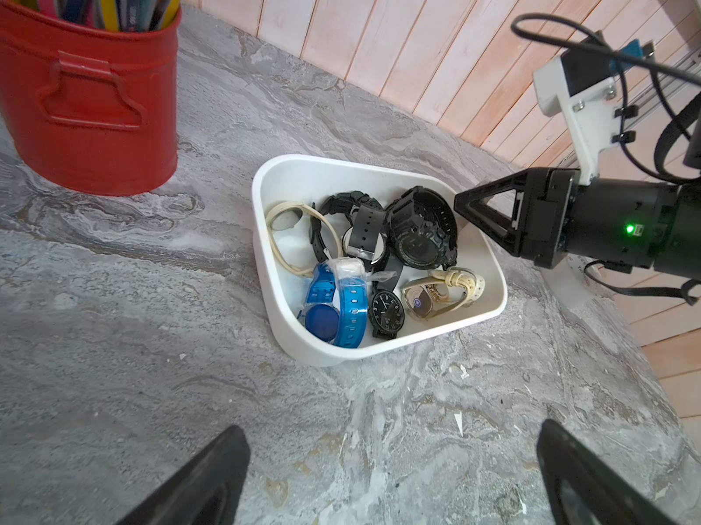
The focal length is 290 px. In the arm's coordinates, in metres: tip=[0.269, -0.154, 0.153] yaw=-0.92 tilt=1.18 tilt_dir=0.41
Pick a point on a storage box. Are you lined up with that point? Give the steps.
Storage box: at (493, 273)
Spot straight below the gripper: (283, 470)
Gap right in the image: about 0.169 m
Gap up in the image: about 0.169 m
Image right, in the arm's axes = (cos(yaw), sin(yaw)) = (cos(-0.92), sin(-0.92)) = (0.606, -0.796)
Image up, in the arm's axes = (-sin(yaw), cos(yaw)) = (0.796, 0.606)
Move = gap right * image right + gap up * image up = 0.169 * (0.606, -0.796) + 0.169 * (0.796, 0.606) = (0.237, -0.032) m
New position = tip + move = (0.269, -0.154) + (0.237, -0.032) = (0.506, -0.186) m
Length of the move = sqrt(0.237^2 + (-0.032)^2) = 0.239 m
Lined up (within 0.02 m)? 0.239 >= 0.02, so no
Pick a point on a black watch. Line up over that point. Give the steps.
Black watch: at (420, 231)
Spot straight below the gripper: (283, 470)
Gap right in the image: about 0.068 m
Gap up in the image: about 0.170 m
Image right, in the arm's axes = (cos(yaw), sin(yaw)) = (cos(-0.92), sin(-0.92)) = (0.606, -0.796)
Image up, in the arm's axes = (-sin(yaw), cos(yaw)) = (0.796, 0.606)
Move = gap right * image right + gap up * image up = 0.068 * (0.606, -0.796) + 0.170 * (0.796, 0.606) = (0.177, 0.049) m
New position = tip + move = (0.269, -0.154) + (0.177, 0.049) = (0.446, -0.105) m
Length of the move = sqrt(0.177^2 + 0.049^2) = 0.184 m
Already lined up (within 0.02 m)? 0.184 >= 0.02, so no
